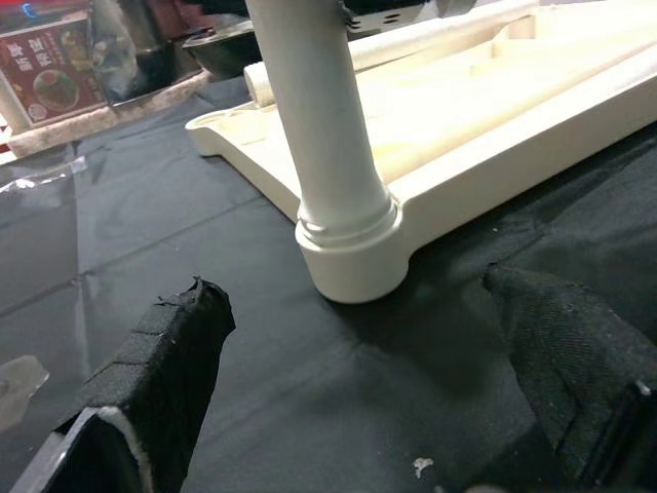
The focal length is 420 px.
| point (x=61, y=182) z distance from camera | 50.9 centimeters. |
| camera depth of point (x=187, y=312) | 8.0 centimeters. |
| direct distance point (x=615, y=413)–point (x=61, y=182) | 59.1 centimeters. |
